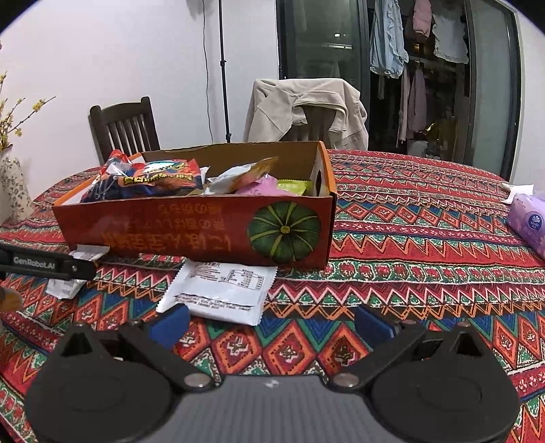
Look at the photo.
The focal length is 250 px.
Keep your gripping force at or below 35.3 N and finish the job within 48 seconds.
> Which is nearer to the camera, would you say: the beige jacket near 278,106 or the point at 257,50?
The beige jacket near 278,106.
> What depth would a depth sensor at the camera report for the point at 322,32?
Roughly 1.40 meters.
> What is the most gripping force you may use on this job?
35.3 N
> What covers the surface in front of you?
A red and dark patterned tablecloth covers it.
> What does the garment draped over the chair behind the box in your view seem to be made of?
Fabric
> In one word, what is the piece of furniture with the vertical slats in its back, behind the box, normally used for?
Sitting
